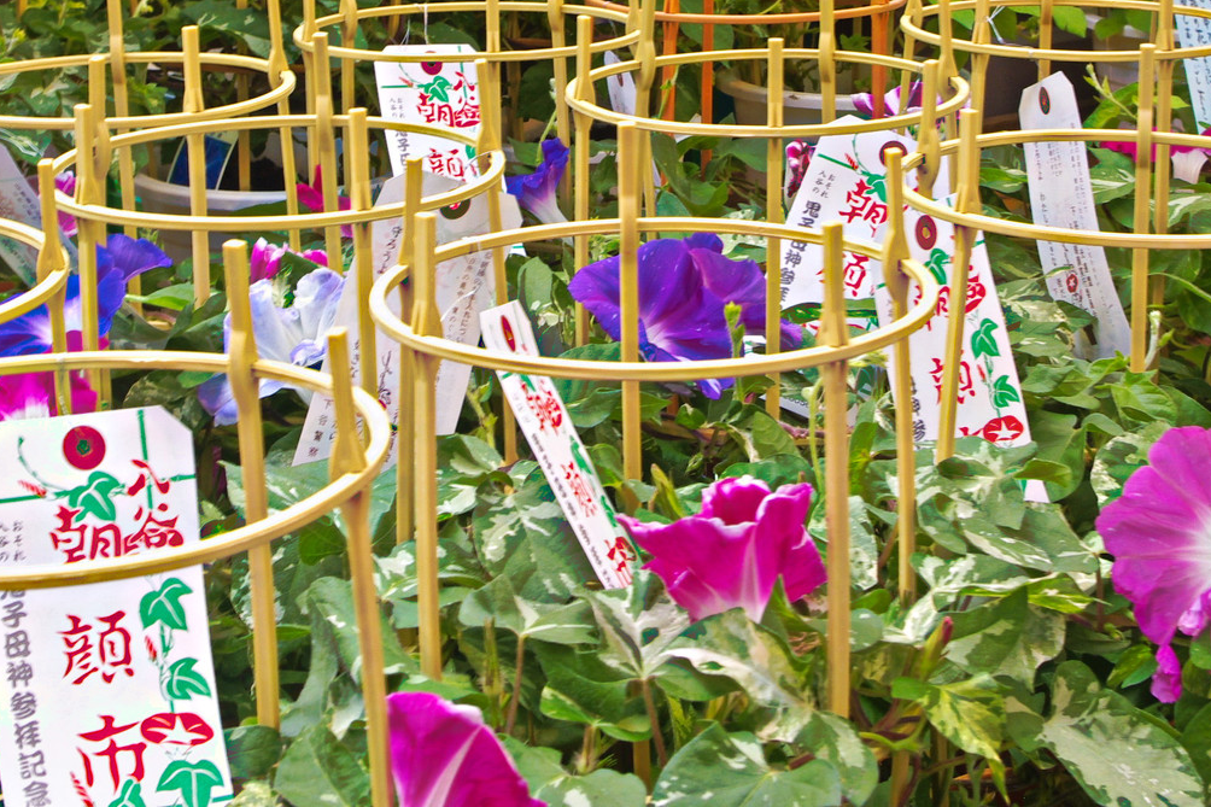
Operator: Checking: how far is the magenta morning glory flower at 1186,537 from my camera right now?
Robot: Around 1.20 m
